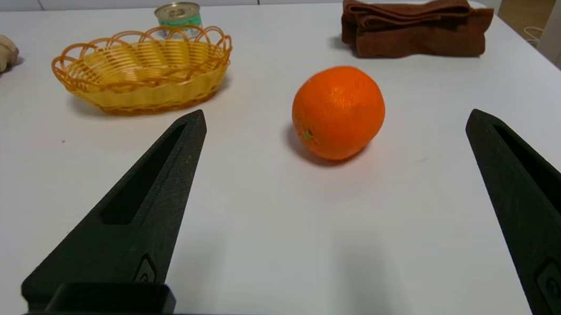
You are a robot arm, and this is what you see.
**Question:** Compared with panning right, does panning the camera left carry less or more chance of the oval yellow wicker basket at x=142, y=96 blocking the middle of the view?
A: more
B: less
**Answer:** A

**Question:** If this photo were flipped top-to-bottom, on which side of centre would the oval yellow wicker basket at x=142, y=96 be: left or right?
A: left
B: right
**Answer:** A

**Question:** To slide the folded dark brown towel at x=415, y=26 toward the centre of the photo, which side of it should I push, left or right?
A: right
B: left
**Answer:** A

